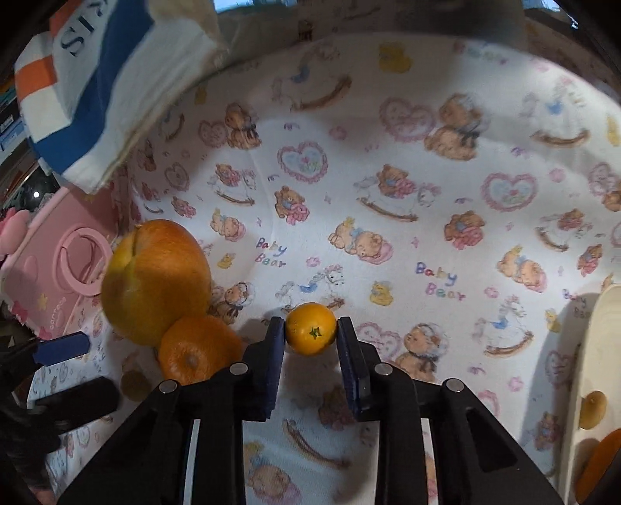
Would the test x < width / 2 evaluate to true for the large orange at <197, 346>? Yes.
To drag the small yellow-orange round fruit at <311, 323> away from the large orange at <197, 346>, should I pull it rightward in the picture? Yes.
